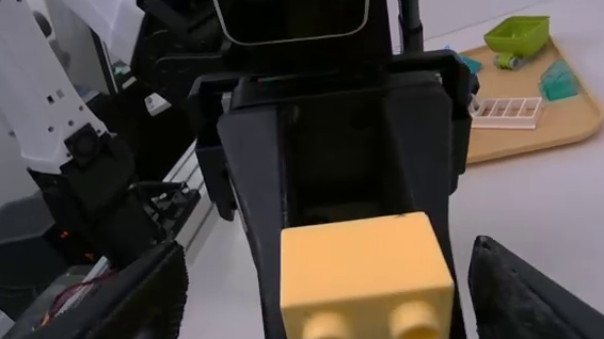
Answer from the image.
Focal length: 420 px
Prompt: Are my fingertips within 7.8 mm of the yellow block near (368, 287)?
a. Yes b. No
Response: b.

